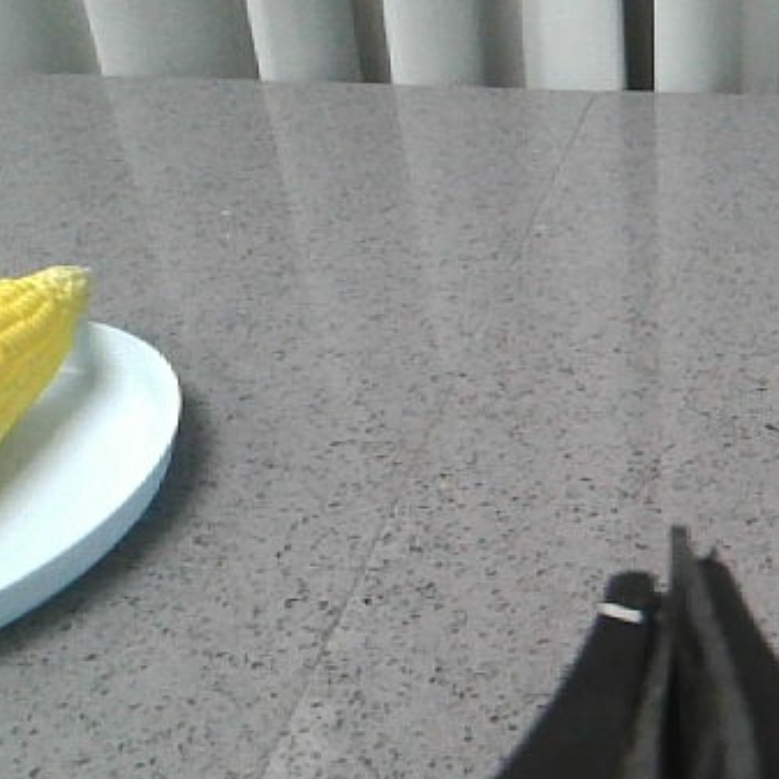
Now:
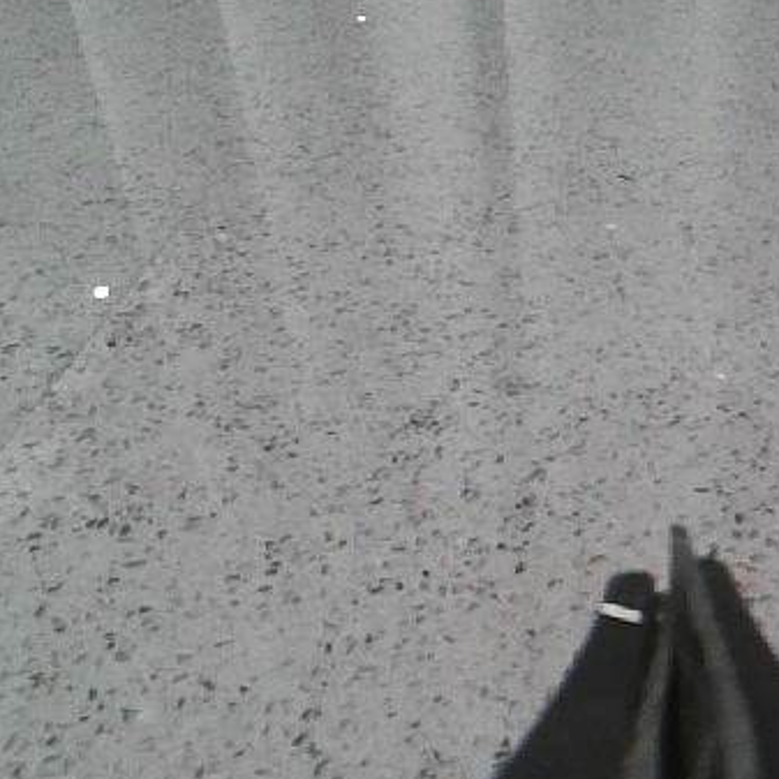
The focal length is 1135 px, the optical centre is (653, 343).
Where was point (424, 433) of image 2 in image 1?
hidden
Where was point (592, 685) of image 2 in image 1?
on the gripper
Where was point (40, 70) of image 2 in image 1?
[281, 283]
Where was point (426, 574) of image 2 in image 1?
out of view
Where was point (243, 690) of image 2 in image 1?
out of view
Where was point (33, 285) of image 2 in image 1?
[301, 529]
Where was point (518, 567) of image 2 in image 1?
out of view
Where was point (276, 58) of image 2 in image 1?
[472, 273]
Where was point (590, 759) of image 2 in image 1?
on the gripper
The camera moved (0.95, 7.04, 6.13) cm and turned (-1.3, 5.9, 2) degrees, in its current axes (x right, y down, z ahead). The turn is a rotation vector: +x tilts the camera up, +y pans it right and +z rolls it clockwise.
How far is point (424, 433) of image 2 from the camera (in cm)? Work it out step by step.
In image 1: hidden, so can't triangulate
Depth ≈ 23.8 cm
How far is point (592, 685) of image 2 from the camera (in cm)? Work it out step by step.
In image 1: it moves with the camera, so can't triangulate
Depth ≈ 8.9 cm
